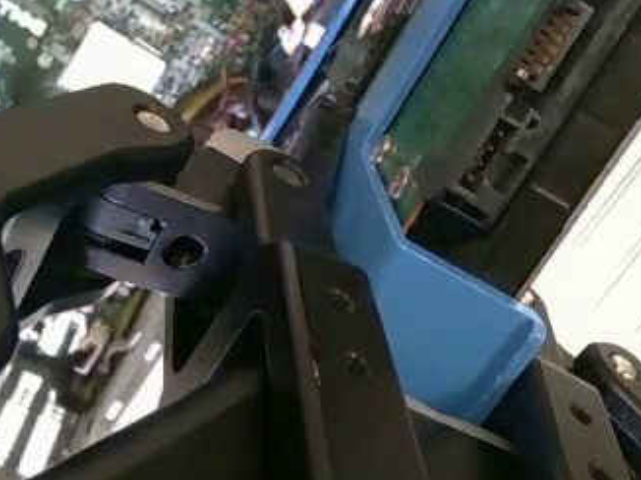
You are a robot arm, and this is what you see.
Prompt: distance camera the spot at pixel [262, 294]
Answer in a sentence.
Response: Looking through the camera, the spot at pixel [262, 294] is about 3.8 in away.

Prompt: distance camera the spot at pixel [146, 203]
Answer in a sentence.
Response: Looking through the camera, the spot at pixel [146, 203] is about 4.2 in away.

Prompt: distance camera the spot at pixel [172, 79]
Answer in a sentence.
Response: Looking through the camera, the spot at pixel [172, 79] is about 17.8 in away.

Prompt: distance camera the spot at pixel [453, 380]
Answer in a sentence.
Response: Looking through the camera, the spot at pixel [453, 380] is about 4.6 in away.

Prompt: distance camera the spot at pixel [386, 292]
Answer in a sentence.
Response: Looking through the camera, the spot at pixel [386, 292] is about 4.5 in away.

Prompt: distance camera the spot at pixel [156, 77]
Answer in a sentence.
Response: Looking through the camera, the spot at pixel [156, 77] is about 17.5 in away.

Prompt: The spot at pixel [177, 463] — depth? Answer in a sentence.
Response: The distance from the camera to the spot at pixel [177, 463] comes out to 2.9 in.

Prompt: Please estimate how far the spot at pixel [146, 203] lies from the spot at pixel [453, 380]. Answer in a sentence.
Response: Measured point to point, the spot at pixel [146, 203] and the spot at pixel [453, 380] are 2.0 in apart.

